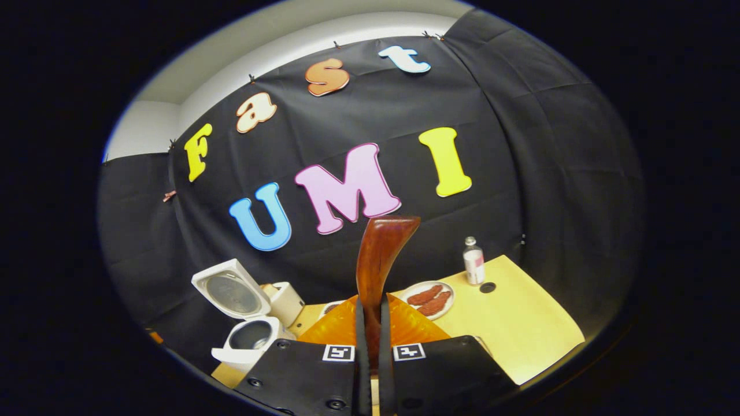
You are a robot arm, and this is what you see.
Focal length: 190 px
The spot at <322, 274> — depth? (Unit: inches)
30.6 inches.

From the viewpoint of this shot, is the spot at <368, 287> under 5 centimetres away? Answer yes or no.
No

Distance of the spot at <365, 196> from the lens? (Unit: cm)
70.6 centimetres from the camera.

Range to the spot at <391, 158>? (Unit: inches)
The spot at <391, 158> sits about 26.4 inches away.

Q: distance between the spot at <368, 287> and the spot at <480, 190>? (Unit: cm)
Somewhere around 74.9 centimetres.

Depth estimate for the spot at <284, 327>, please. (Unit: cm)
Close to 42.7 centimetres.

